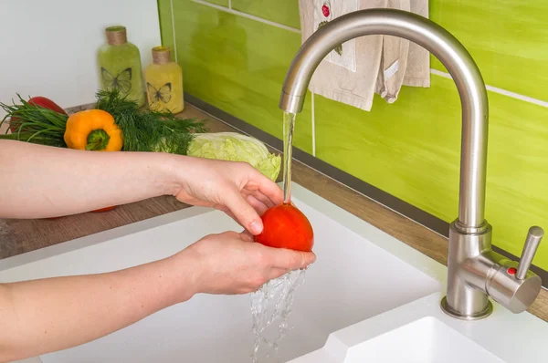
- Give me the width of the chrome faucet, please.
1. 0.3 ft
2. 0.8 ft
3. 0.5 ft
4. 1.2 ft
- 2
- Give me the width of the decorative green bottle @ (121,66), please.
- 0.3 ft
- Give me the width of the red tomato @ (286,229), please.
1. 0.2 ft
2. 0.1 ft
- 1
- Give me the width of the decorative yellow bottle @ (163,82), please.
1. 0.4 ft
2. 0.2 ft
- 2
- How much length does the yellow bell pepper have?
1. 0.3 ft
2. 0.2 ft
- 1
